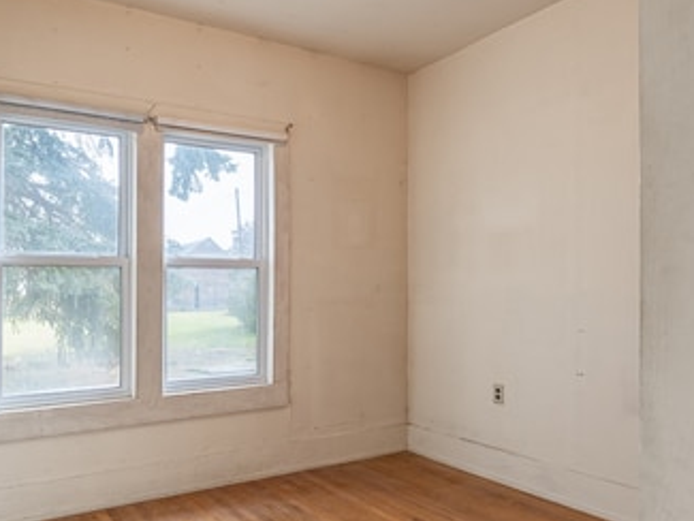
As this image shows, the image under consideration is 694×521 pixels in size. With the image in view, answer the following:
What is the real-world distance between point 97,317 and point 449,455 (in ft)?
7.80

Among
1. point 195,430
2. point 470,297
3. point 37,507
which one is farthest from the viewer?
point 470,297

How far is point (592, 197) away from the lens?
10.1 ft

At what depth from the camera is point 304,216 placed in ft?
11.4

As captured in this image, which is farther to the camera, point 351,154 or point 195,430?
point 351,154

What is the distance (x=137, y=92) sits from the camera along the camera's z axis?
2860 millimetres

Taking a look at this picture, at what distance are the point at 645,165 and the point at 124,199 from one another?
8.09 ft

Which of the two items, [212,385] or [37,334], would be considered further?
[212,385]

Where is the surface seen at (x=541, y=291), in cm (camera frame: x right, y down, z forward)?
(102, 20, 326)

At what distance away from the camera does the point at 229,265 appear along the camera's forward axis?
3.20 metres

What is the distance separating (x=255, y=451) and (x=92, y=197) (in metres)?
1.72

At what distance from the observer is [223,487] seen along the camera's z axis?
2.92 m

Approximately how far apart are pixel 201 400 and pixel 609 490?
83.8 inches

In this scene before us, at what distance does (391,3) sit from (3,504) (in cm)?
322

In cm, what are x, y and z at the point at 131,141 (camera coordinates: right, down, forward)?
(-117, -62, 284)

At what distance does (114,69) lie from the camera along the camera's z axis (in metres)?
2.80

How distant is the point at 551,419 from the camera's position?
10.3 ft

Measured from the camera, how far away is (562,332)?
3156 millimetres

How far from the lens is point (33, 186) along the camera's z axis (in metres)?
2.53

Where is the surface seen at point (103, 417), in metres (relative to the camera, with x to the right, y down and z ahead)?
(-1.27, 0.81, 2.56)

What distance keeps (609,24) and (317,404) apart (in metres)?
2.51

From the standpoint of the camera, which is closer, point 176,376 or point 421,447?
point 176,376

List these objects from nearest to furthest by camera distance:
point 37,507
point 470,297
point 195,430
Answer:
point 37,507 → point 195,430 → point 470,297
